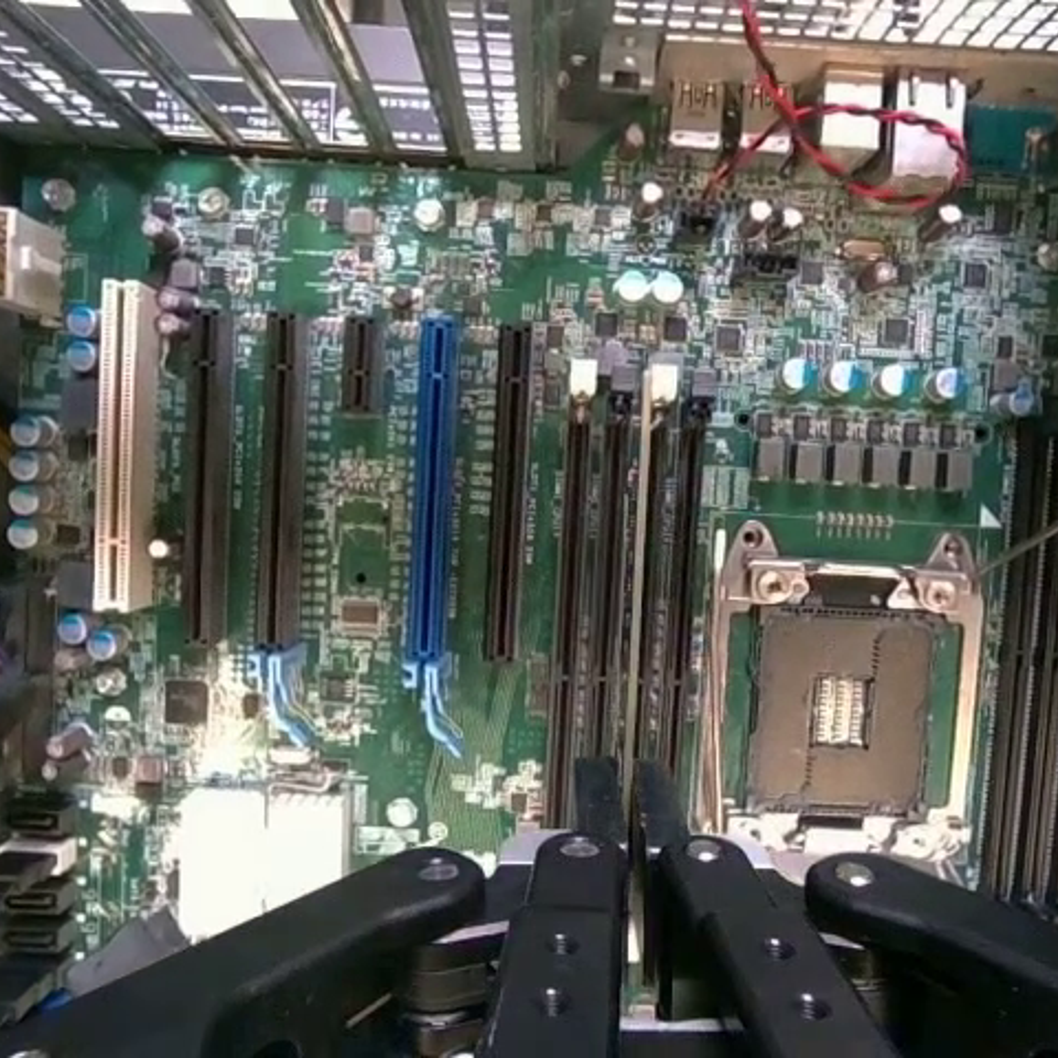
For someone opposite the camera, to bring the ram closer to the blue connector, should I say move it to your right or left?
Right
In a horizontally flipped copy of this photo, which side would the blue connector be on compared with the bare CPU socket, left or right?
Right
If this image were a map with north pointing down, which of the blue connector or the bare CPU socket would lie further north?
The bare CPU socket
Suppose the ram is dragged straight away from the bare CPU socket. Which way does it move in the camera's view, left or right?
Left
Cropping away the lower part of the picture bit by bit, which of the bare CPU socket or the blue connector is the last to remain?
The blue connector
